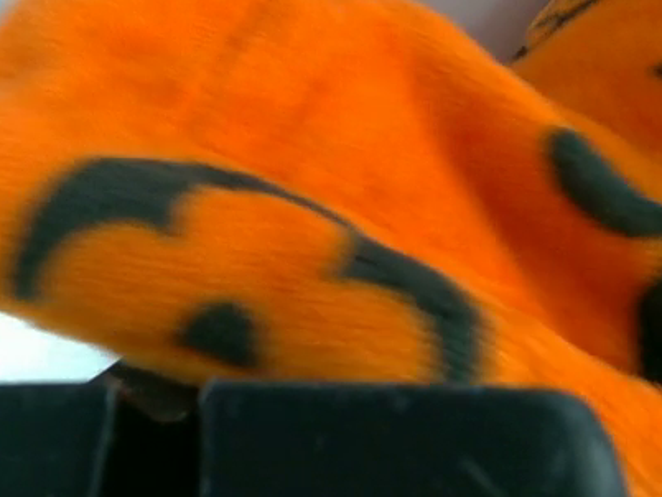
> Tell me the distance from the viewpoint to pixel (261,252).
(1) 2.7 inches
(2) 4.0 inches
(3) 1.7 inches
(4) 1.1 inches
(2)
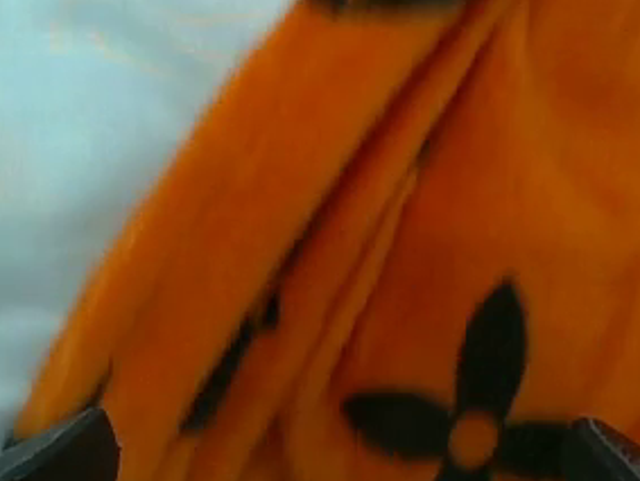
> Tell me the distance from the viewpoint to pixel (310,317).
(1) 4.0 inches
(2) 1.2 inches
(3) 7.1 inches
(4) 2.2 inches
(3)
